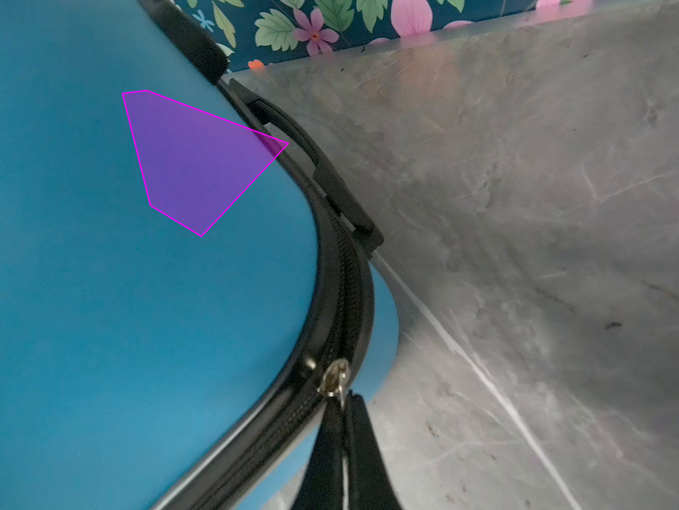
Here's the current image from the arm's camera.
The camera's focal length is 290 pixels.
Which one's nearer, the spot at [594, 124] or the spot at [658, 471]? spot at [658, 471]
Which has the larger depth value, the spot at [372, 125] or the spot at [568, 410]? spot at [372, 125]
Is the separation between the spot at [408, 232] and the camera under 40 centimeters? yes
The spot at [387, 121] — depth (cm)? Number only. 25.5
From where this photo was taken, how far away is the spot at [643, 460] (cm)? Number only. 12.7
